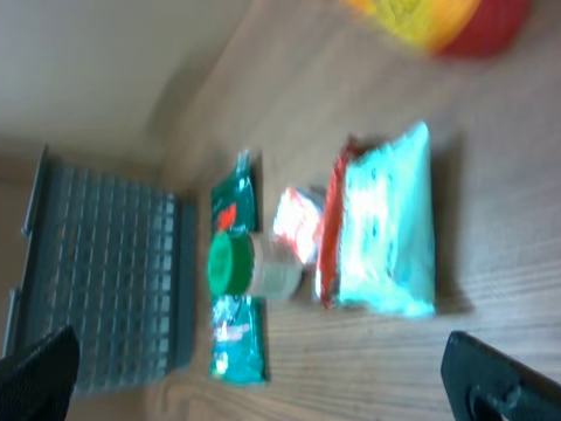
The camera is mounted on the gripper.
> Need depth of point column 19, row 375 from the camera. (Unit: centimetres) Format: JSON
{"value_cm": 6.9}
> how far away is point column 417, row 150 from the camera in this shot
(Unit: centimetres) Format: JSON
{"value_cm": 26.2}
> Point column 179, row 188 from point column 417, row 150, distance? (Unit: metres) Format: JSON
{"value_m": 0.671}
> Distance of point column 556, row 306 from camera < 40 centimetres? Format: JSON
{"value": true}
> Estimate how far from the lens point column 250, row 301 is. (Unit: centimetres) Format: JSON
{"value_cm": 46.2}
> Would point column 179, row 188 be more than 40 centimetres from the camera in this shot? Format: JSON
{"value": true}
